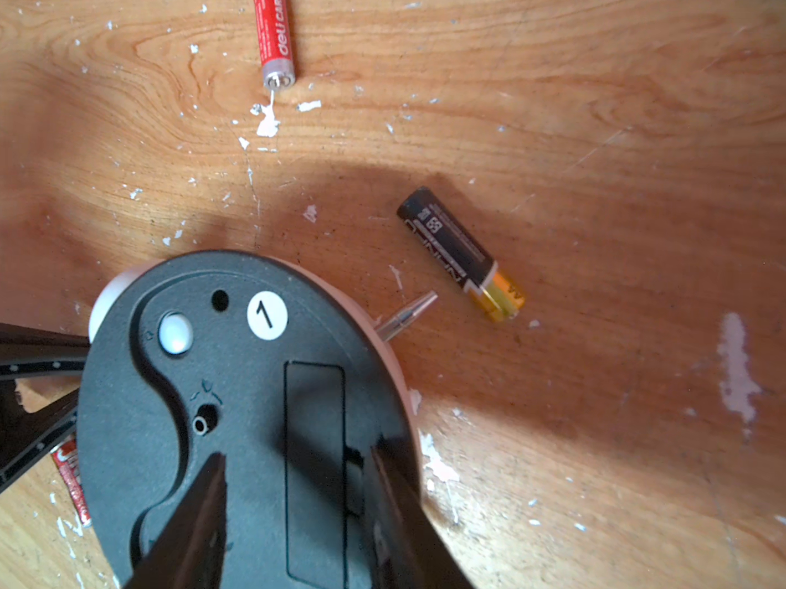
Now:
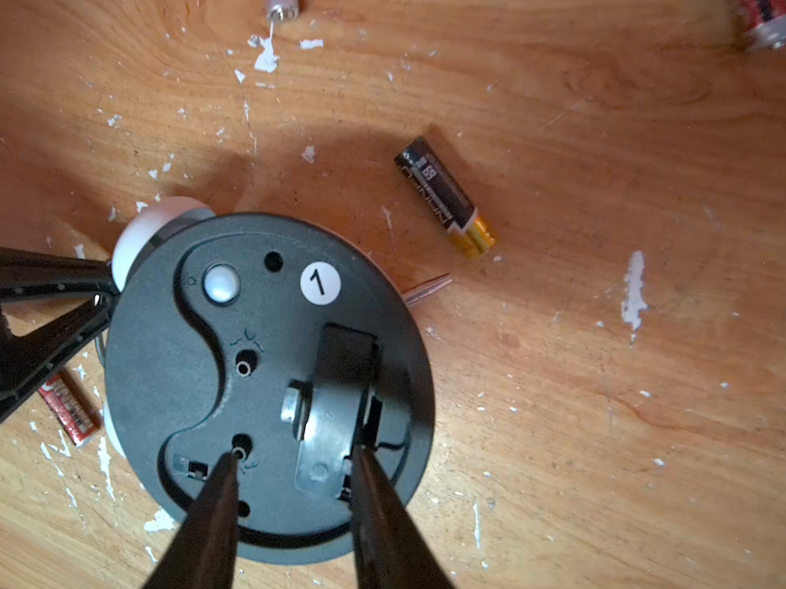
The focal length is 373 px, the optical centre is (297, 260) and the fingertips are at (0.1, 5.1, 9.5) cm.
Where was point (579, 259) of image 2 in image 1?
[646, 324]
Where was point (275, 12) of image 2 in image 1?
[270, 80]
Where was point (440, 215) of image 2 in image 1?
[452, 272]
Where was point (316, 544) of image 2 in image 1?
out of view
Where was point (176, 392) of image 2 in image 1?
[140, 462]
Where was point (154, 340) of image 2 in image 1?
[116, 404]
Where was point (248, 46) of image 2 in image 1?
[251, 114]
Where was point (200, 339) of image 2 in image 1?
[157, 397]
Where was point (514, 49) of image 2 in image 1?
[525, 85]
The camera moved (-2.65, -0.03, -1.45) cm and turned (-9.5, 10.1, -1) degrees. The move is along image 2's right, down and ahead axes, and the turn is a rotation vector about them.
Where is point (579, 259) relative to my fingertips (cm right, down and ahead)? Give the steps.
In image 1: (646, 324)
Lens distortion: small
Without the rotation = (646, 324) rotated by (9.5, -10.1, 1) degrees = (535, 262)
Disparity in x = 535 - 579 = -44 px
Pixels from centre = 535 - 297 = 238 px
Depth = (focal length * move right - pixels from centre * move ahead) / disparity = (373 * (-2.65) - 238 * (-1.45)) / (-44) = (-988.45 - (-345.1)) / (-44) = -643.35 / (-44) = 14.6 cm
Right of the camera = (x - centre x) * depth / focal length = (579 - 297) * 14.6 / 373 = 11.0 cm
Down from the camera = (y - centre y) * depth / focal length = (259 - 260) * 14.6 / 373 = 0.0 cm
From the fingertips = (right, down, depth) - fingertips = (11.0, 0.0, 14.6) - (0.1, 5.1, 9.5) = (10.9, -5.1, 5.1) cm
Would the fingertips close on that exact spot? no
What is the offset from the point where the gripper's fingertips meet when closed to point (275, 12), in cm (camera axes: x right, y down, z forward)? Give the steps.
In image 1: (270, 80)
Lens distortion: small
Without the rotation = (270, 80) rotated by (9.5, -10.1, 1) degrees = (200, -12)
Disparity in x = 200 - 275 = -75 px
Pixels from centre = 200 - 297 = -97 px
Depth = (focal length * move right - pixels from centre * move ahead) / disparity = (373 * (-2.65) - (-97) * (-1.45)) / (-75) = (-988.45 - 140.65) / (-75) = -1129.1 / (-75) = 15.1 cm
Right of the camera: about -0.9 cm
Down from the camera: about -9.4 cm
From the fingertips = (right, down, depth) - fingertips = (-0.9, -9.4, 15.1) - (0.1, 5.1, 9.5) = (-1.0, -14.5, 5.6) cm
Would the fingertips close on that exact spot? no
